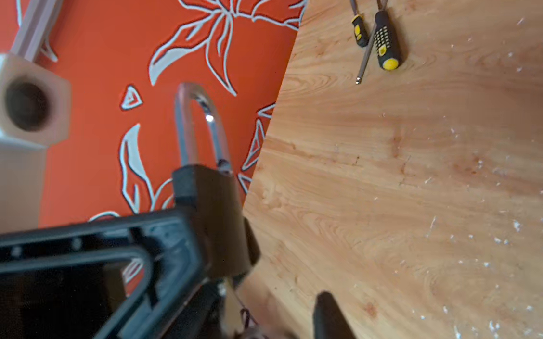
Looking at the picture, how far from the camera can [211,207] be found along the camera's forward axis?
9.0cm

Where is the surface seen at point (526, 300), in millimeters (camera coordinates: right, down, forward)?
(187, 89, 250)

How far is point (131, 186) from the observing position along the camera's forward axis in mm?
612

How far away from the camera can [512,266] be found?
26.0 cm

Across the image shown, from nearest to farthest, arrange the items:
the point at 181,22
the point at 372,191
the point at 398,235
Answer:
the point at 398,235, the point at 372,191, the point at 181,22

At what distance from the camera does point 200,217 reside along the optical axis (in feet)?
0.281

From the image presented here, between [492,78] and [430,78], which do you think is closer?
[492,78]

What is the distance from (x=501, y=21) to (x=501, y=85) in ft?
0.218

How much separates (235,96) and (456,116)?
1.477ft

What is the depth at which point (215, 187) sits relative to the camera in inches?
3.68

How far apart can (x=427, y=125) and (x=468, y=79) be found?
2.30 inches

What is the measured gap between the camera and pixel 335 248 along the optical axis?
42.3cm

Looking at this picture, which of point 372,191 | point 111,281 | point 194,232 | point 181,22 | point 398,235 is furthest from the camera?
point 181,22

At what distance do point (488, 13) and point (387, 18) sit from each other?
0.421 feet

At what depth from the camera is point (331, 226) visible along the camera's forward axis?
43.8 cm

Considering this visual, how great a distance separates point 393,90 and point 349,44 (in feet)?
0.460

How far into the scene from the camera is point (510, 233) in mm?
266

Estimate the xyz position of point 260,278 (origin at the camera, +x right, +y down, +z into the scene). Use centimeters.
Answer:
(-1.8, 16.1, 54.7)

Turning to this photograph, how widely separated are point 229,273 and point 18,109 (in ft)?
0.357

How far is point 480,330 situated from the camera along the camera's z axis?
0.272 metres

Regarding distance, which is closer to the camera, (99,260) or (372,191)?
(99,260)

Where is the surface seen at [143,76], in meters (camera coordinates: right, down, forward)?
(-0.238, -0.164, 0.586)

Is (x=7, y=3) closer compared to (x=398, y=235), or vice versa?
(x=398, y=235)
